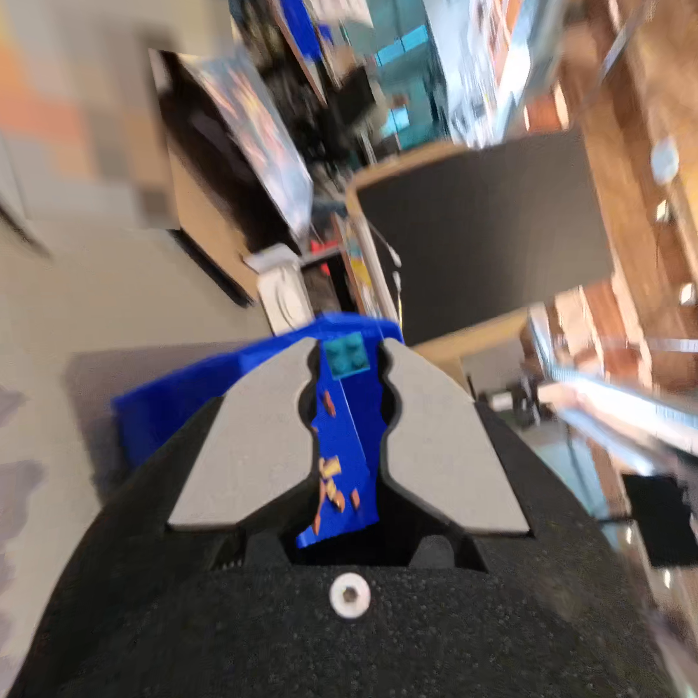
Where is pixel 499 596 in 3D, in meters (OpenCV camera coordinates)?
(0.023, 0.038, 0.049)

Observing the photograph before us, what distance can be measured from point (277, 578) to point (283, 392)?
0.170ft

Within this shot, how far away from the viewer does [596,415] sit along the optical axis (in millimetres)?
4843

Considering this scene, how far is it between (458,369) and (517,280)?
129.7 cm

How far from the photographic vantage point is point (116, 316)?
26.6cm

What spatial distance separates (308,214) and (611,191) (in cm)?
471.9

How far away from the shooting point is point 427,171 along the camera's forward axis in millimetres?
555

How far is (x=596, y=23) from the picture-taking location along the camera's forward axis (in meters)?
3.700

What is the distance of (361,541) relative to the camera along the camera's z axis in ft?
0.834

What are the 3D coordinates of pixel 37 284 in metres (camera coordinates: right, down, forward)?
(-0.204, -0.042, 0.221)

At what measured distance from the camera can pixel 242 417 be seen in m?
0.087

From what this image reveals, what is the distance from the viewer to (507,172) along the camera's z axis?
0.569m

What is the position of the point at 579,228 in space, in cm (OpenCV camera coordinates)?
(41.1, -21.3, 60.1)

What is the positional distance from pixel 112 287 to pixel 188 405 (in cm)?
14.8

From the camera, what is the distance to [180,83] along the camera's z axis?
1.506ft

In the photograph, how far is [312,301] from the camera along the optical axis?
1812 mm

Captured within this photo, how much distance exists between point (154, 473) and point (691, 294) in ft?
14.908
